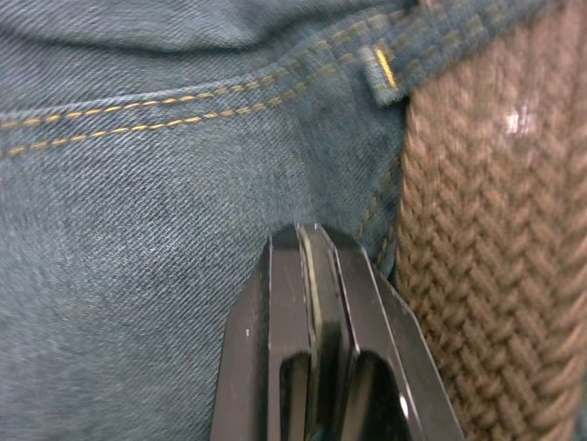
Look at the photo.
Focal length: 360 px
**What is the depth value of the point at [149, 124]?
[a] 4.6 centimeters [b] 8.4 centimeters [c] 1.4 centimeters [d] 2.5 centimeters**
[b] 8.4 centimeters

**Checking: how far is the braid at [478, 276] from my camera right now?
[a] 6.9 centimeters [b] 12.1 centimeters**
[a] 6.9 centimeters

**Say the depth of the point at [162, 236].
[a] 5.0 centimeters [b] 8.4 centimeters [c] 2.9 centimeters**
[b] 8.4 centimeters

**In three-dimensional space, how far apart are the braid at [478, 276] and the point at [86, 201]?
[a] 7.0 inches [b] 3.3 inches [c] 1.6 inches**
[b] 3.3 inches

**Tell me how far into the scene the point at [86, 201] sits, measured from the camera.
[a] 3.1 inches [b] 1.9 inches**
[a] 3.1 inches

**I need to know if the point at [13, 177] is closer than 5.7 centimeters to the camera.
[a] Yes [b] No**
[b] No

